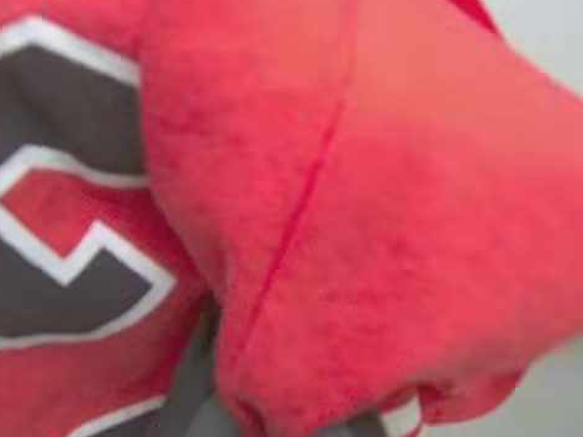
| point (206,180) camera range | 2.8 inches |
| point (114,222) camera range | 3.1 inches |
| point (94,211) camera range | 3.0 inches |
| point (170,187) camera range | 2.8 inches |
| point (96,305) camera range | 3.2 inches |
